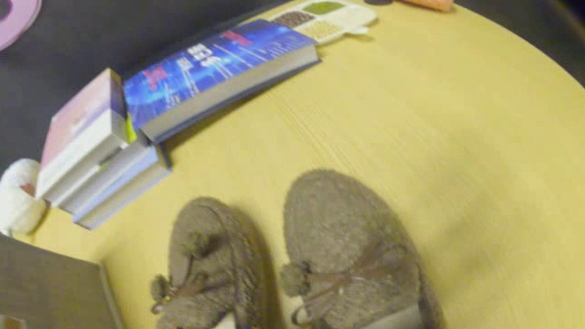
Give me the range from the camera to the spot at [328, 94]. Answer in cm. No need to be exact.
34cm
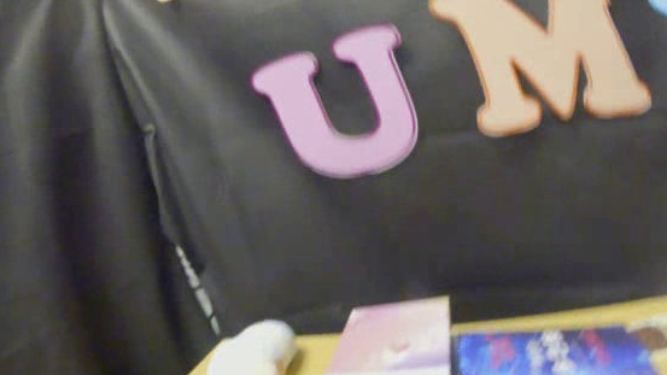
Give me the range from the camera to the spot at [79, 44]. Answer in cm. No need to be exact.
78cm
